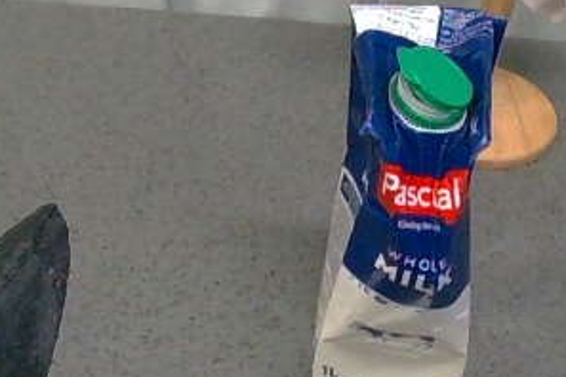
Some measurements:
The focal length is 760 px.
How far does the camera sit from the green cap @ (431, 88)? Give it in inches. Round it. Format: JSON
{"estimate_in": 11}
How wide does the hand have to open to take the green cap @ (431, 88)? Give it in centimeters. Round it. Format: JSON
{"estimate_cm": 3}
